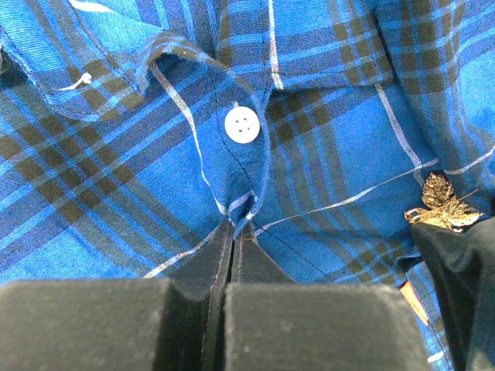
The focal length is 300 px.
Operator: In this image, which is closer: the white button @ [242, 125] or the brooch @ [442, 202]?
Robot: The white button, I think.
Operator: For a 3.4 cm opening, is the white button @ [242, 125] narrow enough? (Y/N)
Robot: Y
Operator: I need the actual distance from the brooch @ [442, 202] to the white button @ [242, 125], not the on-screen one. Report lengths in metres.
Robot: Roughly 0.12 m.
